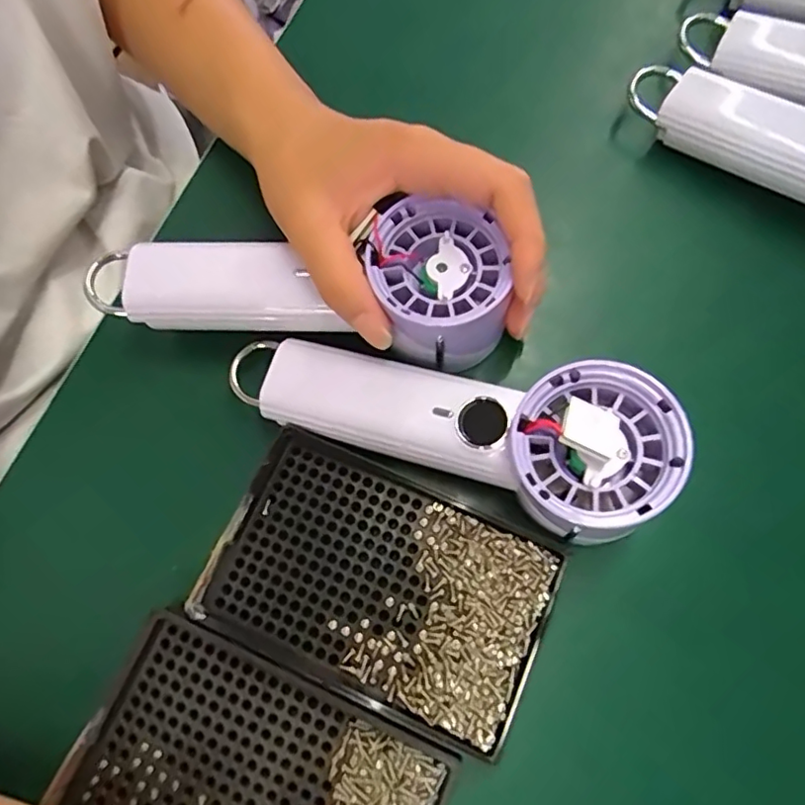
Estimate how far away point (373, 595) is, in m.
0.24
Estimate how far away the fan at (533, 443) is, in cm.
24.9
